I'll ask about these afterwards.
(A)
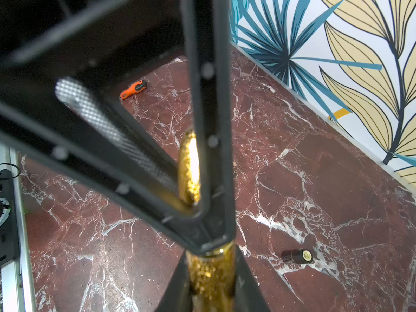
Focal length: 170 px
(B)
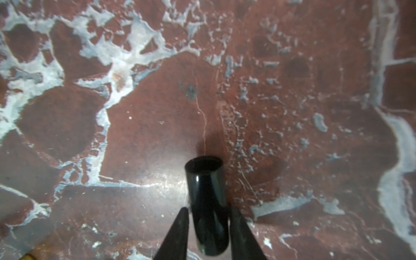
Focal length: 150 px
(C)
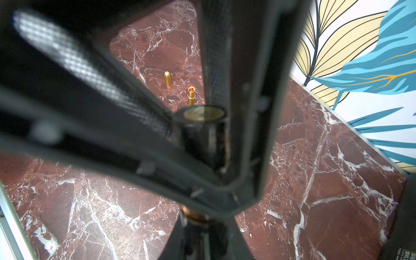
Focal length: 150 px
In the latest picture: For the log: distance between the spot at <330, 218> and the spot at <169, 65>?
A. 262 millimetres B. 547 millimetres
B. 547 millimetres
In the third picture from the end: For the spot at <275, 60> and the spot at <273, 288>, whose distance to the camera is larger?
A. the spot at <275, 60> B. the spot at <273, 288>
A. the spot at <275, 60>
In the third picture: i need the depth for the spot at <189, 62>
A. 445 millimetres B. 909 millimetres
A. 445 millimetres
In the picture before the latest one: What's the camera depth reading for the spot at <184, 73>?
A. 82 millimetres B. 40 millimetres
A. 82 millimetres
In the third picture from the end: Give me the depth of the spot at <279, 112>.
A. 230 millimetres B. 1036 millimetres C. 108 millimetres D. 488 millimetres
D. 488 millimetres
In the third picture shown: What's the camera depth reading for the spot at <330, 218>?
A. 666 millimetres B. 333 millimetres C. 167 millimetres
B. 333 millimetres
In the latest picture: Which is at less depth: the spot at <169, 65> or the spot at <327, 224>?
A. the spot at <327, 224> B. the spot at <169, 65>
A. the spot at <327, 224>
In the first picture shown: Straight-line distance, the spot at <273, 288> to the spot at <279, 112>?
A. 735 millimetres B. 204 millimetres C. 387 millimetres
C. 387 millimetres
